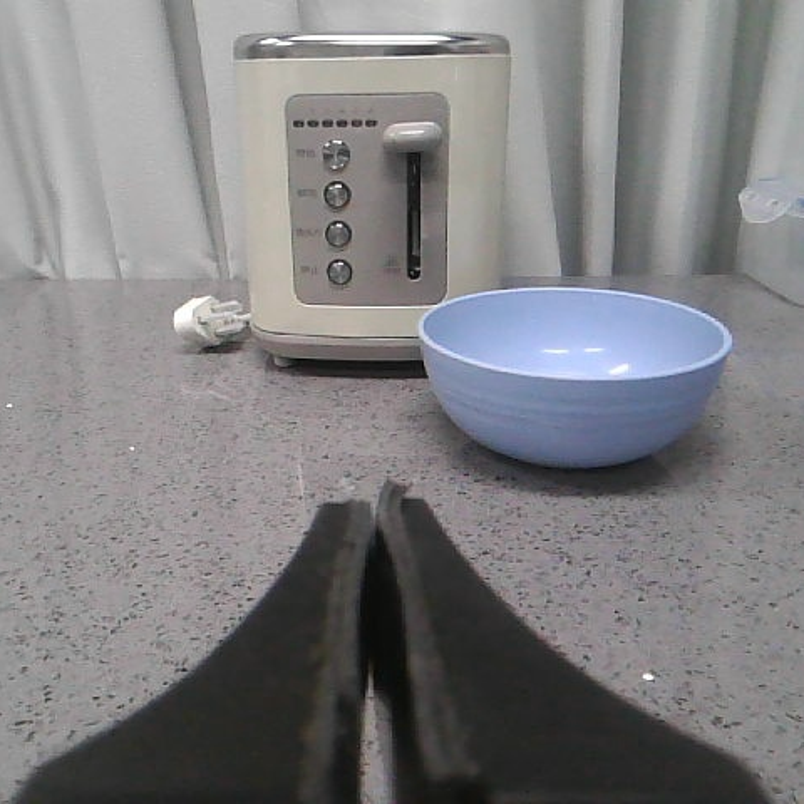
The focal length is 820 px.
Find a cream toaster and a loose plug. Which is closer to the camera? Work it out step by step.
Cream toaster: at (371, 191), depth ≈ 42.0 cm
Loose plug: at (206, 320), depth ≈ 49.7 cm
Depths: 42.0 < 49.7
Closer to the camera: cream toaster
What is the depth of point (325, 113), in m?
0.41
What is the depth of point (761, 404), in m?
0.42
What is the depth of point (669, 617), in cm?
25.8
